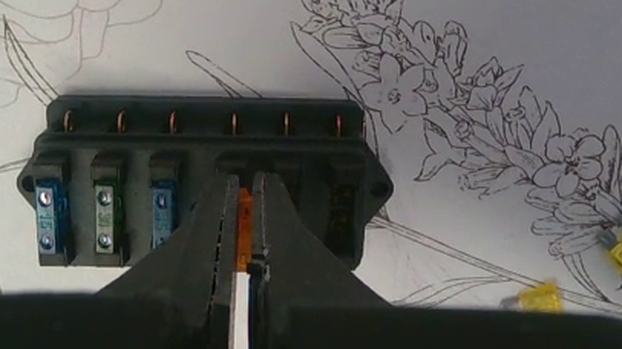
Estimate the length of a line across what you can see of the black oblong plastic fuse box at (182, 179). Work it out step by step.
Physical span ≈ 10.6 cm
Edge pixels: (19, 179), (391, 181)
Span in the image = √((391 - 19)² + (181 - 179)²) = 372 px
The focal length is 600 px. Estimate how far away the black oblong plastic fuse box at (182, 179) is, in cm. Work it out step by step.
Distance from the camera = focal length × physical span / span in the image = 600 × 10.6 / 372 = 17.1 cm
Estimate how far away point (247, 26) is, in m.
0.18
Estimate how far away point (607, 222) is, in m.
0.20
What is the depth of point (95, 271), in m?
0.20
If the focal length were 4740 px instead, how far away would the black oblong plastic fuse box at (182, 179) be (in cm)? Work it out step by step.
Distance from the camera = focal length × physical span / span in the image = 4740 × 10.6 / 372 = 135.1 cm
